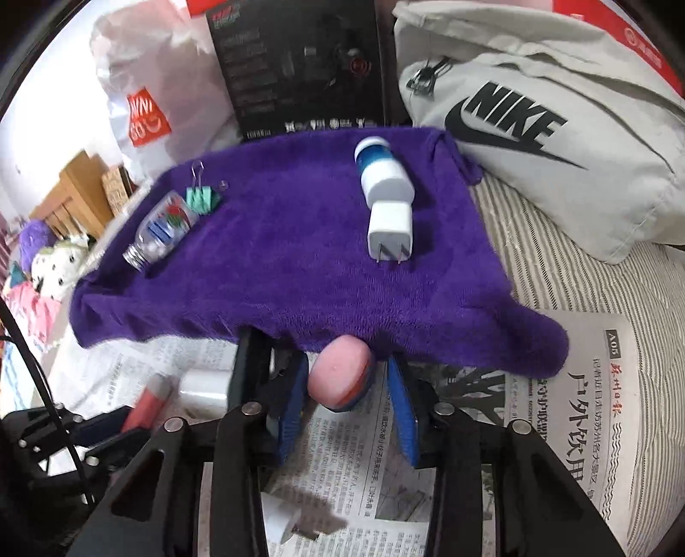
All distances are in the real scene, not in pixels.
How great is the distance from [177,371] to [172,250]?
0.406 feet

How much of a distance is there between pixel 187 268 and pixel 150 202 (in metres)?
0.14

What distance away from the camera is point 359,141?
0.749 feet

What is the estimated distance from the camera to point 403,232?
15.0 centimetres

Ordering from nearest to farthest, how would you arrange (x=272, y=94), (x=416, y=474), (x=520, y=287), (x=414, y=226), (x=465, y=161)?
(x=416, y=474), (x=520, y=287), (x=414, y=226), (x=465, y=161), (x=272, y=94)

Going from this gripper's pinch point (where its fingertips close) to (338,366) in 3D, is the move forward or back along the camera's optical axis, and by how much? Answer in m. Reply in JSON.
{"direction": "back", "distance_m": 0.025}

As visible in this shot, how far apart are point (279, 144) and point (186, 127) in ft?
0.53

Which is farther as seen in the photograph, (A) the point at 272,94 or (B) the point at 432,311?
(A) the point at 272,94

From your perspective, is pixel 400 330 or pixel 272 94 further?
pixel 272 94

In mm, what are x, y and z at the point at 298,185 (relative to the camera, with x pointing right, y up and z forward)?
(-47, 100, 233)

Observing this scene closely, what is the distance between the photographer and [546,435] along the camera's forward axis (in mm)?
96

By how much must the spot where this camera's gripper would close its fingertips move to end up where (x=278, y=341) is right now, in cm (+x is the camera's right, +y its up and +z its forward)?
(-3.8, 1.0, 0.4)

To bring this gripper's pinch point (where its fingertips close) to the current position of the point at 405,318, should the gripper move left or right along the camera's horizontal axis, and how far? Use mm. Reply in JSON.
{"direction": "right", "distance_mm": 23}

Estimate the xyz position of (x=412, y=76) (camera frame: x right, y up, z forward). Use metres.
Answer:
(0.073, 0.244, 0.219)

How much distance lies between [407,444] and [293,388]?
0.04m

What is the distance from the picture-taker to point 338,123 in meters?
0.29

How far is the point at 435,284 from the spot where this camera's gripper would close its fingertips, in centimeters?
7.1

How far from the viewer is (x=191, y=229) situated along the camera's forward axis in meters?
0.22

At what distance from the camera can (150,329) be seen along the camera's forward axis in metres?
0.15

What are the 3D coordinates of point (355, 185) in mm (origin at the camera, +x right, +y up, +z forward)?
(6, 93, 220)

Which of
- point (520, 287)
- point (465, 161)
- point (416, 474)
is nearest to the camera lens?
point (416, 474)

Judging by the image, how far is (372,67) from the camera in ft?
0.72

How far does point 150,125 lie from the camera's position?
0.725 feet

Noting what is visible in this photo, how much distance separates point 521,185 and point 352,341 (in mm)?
209

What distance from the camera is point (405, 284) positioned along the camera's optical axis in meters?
0.16

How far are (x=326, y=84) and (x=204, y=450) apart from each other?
35.2 centimetres

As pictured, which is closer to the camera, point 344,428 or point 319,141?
point 344,428
